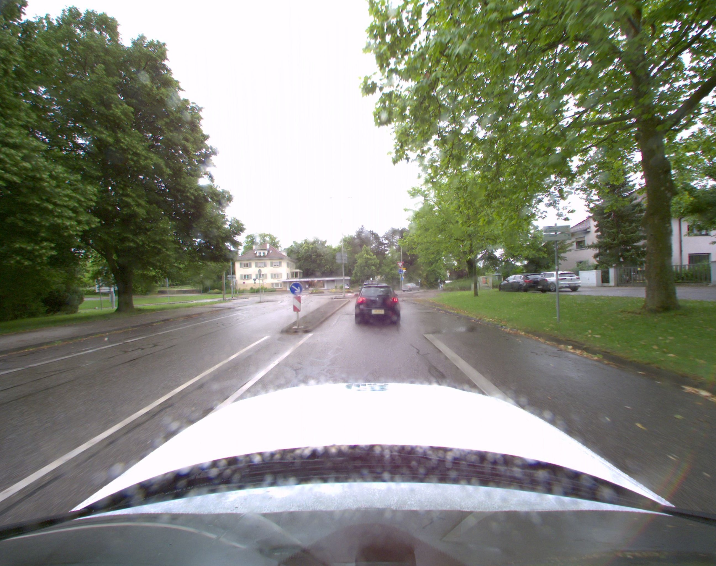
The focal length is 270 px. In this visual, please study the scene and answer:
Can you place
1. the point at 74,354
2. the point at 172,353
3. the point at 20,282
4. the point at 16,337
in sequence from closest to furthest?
the point at 172,353
the point at 74,354
the point at 16,337
the point at 20,282

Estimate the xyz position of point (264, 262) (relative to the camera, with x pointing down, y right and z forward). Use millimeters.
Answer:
(-5097, -26879, 72795)

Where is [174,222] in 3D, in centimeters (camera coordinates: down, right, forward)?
(-363, -1178, 1679)

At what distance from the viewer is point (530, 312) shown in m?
10.1

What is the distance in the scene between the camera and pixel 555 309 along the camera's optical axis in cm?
986

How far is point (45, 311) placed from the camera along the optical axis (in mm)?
21496

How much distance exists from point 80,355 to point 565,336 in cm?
1219

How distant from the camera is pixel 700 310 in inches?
270

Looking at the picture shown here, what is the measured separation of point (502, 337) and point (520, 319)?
79.8 inches

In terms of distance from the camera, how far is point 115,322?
1351 cm

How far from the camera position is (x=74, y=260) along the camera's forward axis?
13524 mm

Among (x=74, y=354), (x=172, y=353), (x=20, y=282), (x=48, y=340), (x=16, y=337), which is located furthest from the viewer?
(x=20, y=282)

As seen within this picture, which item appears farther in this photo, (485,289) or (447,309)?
(485,289)

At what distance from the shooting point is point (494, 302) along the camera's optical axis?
1407cm

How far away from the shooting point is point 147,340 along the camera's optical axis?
866cm

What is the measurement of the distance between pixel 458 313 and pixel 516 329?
164 inches

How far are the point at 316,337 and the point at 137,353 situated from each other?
4.48 m

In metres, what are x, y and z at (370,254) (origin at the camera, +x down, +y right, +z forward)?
(-6.55, 1.97, 66.93)

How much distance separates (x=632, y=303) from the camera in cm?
924

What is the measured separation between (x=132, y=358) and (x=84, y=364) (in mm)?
906

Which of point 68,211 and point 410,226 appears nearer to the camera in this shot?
point 68,211

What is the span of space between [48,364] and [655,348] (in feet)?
42.0

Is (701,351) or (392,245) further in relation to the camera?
(392,245)
